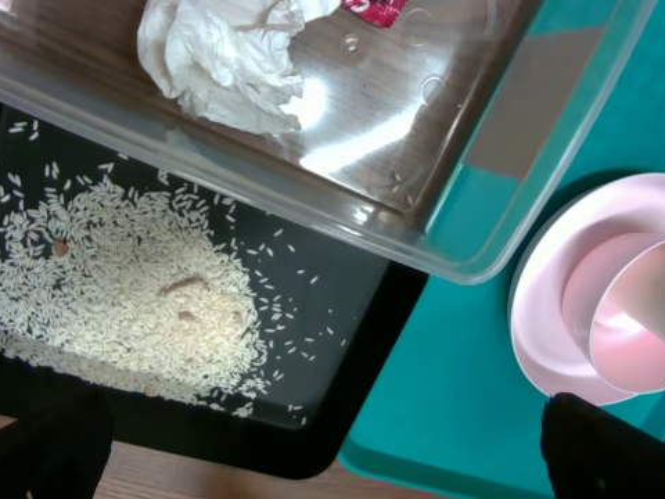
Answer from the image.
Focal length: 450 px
What's the horizontal offset of the plate @ [650, 201] from the tool tip in this view? (Unit: centimeters) -> Right by 23.4 cm.
Is the separation between the teal tray @ [446, 429] and the tool tip below 70 cm? Yes or no? -> Yes.
Along the approach direction, how far is the plate @ [650, 201] past the fingertips? (Unit: centimeters) -> 23.9 cm.
